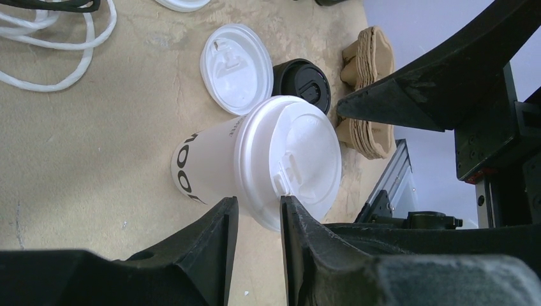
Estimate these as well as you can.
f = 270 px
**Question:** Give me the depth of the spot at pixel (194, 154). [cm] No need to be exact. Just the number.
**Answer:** 20

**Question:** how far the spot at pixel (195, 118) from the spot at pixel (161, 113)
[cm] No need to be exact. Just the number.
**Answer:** 3

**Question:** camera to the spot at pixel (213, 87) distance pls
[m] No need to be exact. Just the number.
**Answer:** 0.26

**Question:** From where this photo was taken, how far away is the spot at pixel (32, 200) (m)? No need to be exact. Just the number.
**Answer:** 0.17

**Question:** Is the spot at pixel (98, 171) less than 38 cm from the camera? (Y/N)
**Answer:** Y

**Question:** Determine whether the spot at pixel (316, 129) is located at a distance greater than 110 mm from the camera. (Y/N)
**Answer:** Y

